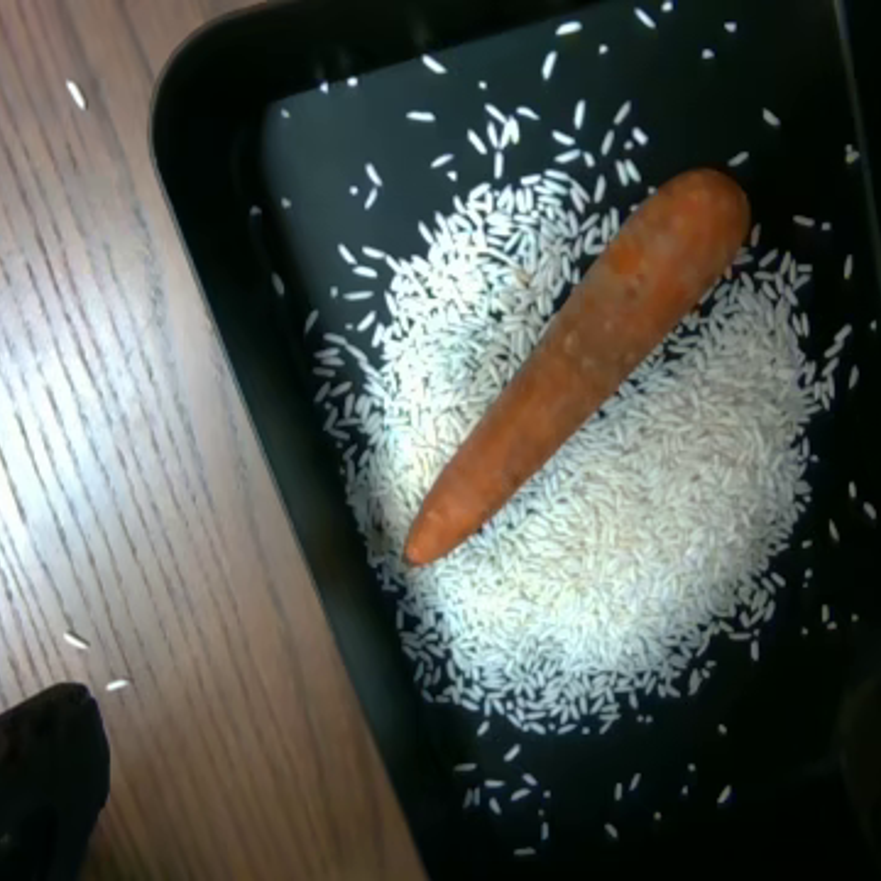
Suppose a robot must pull the carrot, not push it, so it lines up with the image centre. Which side of the carrot should the gripper hold, left or right?

Left

To back off from the carrot, should the gripper head left or right in the camera's view?

Left

